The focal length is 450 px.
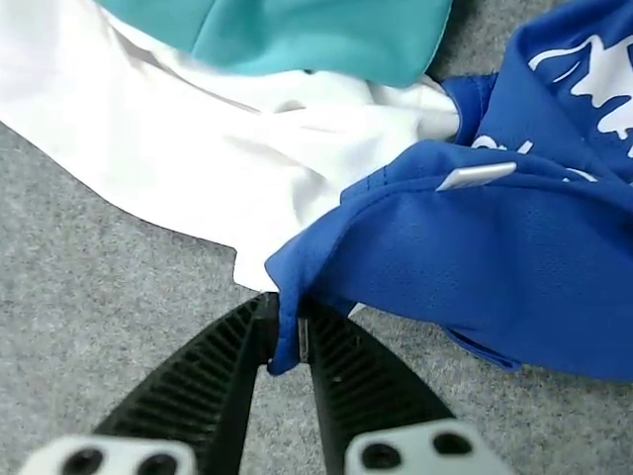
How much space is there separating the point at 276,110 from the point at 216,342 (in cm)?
7.9

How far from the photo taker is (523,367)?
185 mm

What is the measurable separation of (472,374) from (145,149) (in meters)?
0.157

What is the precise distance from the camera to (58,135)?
0.547 feet

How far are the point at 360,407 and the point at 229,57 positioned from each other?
10.7 cm

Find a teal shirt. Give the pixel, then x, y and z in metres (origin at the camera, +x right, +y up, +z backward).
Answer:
(298,30), at (-0.002, 0.062, -0.140)

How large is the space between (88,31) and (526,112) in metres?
0.148

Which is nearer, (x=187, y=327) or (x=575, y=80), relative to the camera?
(x=575, y=80)

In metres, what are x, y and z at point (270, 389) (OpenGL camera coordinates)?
(-0.015, -0.068, -0.196)

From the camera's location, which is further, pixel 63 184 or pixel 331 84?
pixel 63 184

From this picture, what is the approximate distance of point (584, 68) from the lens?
0.152m

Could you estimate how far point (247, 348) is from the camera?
0.109 m

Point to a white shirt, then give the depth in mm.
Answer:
(179, 168), 164 mm

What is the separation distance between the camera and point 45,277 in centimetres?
20.1

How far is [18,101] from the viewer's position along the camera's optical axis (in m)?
0.162

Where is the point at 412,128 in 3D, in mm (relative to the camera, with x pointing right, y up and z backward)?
(36, 34, -149)

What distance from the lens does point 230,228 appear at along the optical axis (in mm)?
170

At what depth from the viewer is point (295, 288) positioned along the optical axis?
127 millimetres

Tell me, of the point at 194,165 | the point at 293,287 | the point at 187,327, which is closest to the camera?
the point at 293,287
